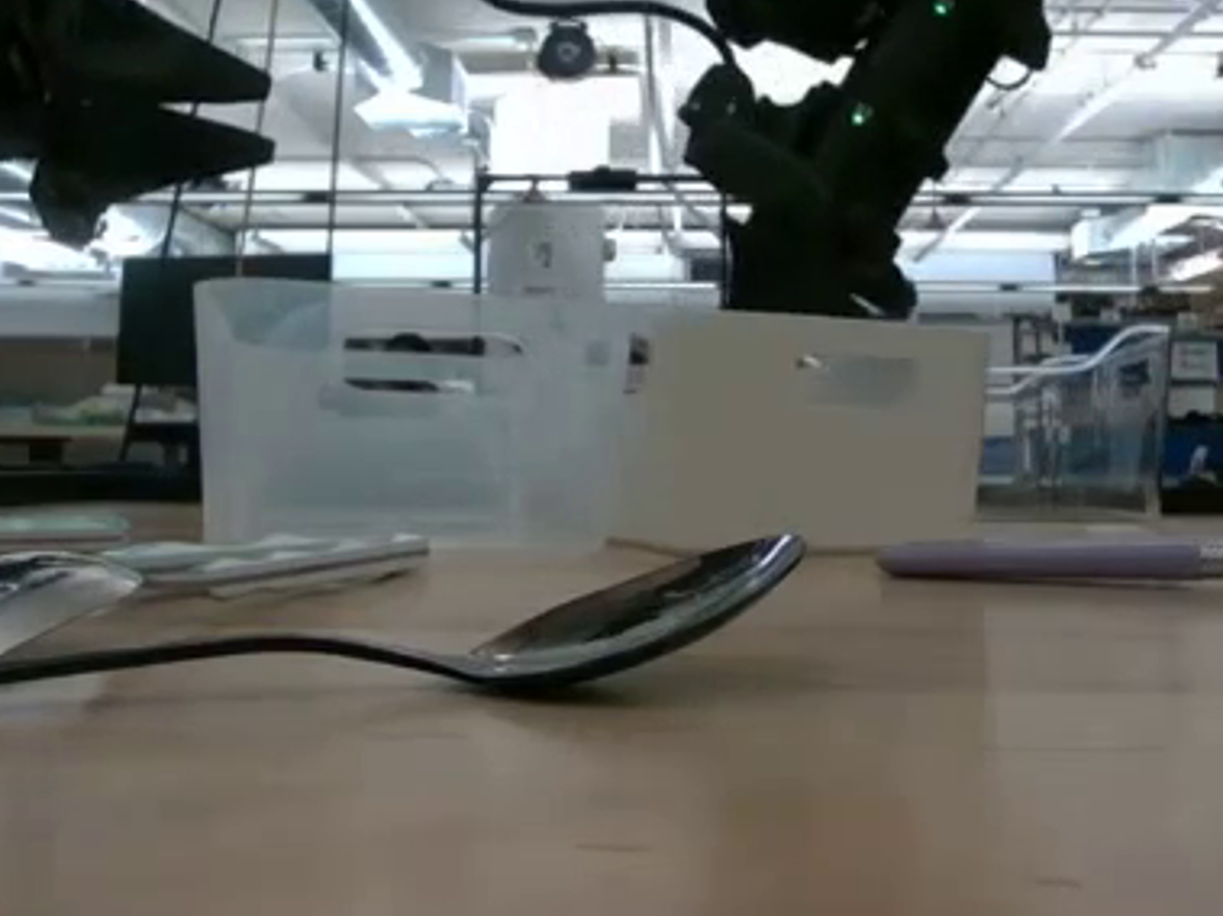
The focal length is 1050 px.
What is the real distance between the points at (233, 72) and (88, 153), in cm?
8.3
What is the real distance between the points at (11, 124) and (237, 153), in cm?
8.4
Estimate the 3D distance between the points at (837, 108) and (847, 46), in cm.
4.7
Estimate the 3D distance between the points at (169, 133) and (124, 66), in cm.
6.8
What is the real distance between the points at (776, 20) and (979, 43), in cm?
9.4
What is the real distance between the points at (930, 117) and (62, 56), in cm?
34.0
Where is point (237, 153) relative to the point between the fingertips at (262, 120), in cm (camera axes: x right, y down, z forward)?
-1.7, 1.1, 1.4
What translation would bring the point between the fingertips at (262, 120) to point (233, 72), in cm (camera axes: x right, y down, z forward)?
0.0, -1.3, -2.8
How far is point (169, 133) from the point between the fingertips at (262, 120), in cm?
4.6
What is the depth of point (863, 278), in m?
0.548
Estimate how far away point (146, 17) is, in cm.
39.5
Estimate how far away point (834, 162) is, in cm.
46.2
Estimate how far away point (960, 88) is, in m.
0.465
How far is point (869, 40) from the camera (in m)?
0.474
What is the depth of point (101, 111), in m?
0.447
